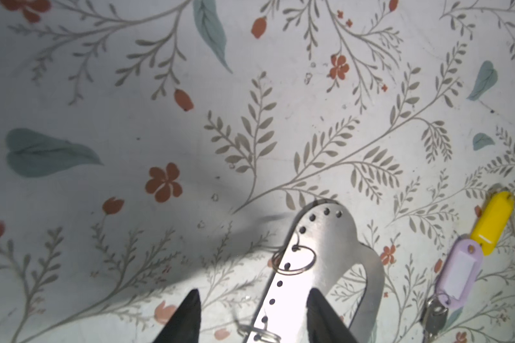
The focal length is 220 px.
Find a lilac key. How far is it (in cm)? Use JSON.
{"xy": [461, 268], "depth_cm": 15.5}
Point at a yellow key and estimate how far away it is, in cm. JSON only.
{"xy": [491, 223], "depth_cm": 15.8}
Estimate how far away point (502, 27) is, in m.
0.15
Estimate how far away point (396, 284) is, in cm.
14.5
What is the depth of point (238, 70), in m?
0.10
